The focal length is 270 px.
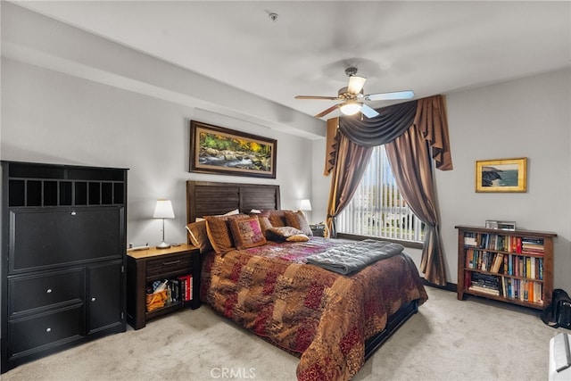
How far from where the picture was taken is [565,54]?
2.80 meters

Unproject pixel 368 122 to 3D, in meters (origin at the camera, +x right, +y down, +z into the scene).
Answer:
(1.44, -1.18, 4.70)

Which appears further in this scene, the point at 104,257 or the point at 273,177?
the point at 273,177

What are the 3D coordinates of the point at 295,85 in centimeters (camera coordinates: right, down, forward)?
(14, -142, 365)

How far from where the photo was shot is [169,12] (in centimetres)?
221

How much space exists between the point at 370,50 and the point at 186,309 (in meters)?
3.52

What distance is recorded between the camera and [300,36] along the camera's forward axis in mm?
2523

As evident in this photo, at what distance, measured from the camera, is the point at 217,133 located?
157 inches

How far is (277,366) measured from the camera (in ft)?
7.06

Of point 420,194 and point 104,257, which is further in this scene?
point 420,194

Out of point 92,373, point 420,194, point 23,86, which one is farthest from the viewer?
point 420,194

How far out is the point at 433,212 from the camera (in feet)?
13.1

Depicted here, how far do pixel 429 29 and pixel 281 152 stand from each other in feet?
10.2

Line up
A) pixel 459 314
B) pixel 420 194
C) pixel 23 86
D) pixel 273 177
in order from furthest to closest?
pixel 273 177 → pixel 420 194 → pixel 459 314 → pixel 23 86

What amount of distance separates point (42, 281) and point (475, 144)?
5.09 metres

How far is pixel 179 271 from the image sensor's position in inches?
122

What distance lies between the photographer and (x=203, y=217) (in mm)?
3666

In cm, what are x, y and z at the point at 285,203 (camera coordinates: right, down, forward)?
(1, 26, 521)

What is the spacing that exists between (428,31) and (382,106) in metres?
2.11

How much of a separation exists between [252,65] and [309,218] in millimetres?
3445

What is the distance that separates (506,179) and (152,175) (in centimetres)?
451

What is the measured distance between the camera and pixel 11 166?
2.19 metres

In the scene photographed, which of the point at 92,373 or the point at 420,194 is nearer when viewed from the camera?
the point at 92,373
